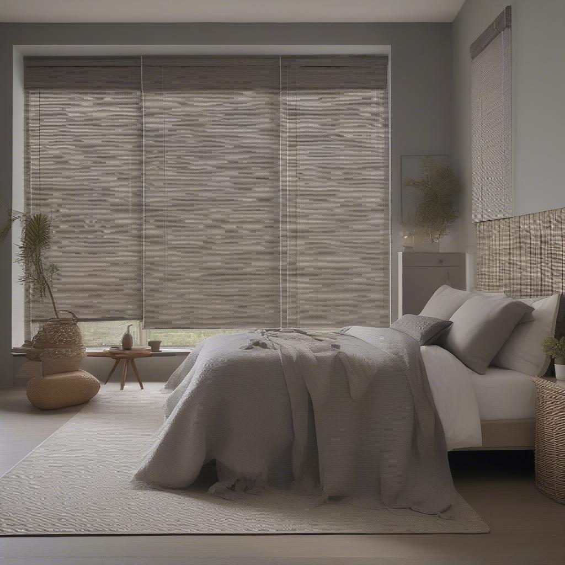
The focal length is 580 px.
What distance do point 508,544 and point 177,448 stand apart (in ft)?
4.92

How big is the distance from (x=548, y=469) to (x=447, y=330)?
0.96 metres

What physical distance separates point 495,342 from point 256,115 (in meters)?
3.59

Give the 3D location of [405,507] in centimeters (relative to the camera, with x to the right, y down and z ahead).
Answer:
(56, 102, 262)

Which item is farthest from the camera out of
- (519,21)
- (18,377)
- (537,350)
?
(18,377)

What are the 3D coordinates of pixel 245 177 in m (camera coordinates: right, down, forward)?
(-0.37, -1.04, 5.75)

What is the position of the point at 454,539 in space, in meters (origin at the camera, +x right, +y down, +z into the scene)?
(0.69, 1.02, 2.32)

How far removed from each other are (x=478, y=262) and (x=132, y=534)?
10.9 feet

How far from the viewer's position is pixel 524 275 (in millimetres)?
3793

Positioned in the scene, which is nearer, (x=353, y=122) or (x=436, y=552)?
(x=436, y=552)

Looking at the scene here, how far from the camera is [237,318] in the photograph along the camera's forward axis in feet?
18.8

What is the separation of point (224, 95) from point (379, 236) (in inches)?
81.6

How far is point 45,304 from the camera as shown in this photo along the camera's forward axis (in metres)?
5.71

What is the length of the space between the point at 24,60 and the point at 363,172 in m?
3.52

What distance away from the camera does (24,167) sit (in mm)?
5727

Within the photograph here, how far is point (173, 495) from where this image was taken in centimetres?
273

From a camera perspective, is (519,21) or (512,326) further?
(519,21)

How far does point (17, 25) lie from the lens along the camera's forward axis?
17.9ft

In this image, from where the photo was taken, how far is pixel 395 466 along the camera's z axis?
2.70m

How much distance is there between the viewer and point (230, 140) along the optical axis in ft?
18.9

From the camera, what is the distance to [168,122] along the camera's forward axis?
18.9 feet

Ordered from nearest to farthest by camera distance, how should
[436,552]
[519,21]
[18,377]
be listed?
[436,552] → [519,21] → [18,377]
